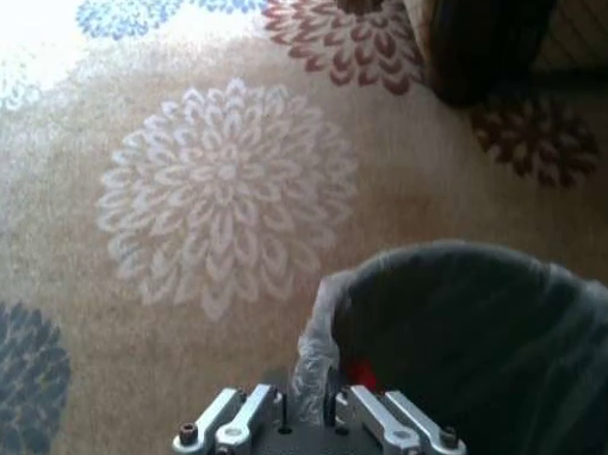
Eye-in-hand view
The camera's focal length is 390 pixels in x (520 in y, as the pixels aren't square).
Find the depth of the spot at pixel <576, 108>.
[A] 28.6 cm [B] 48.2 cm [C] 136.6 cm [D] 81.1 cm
D
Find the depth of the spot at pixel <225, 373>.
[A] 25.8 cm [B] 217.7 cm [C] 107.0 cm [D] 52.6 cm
D
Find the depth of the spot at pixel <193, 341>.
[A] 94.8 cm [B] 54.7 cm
B
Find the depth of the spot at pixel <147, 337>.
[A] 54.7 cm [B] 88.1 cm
A
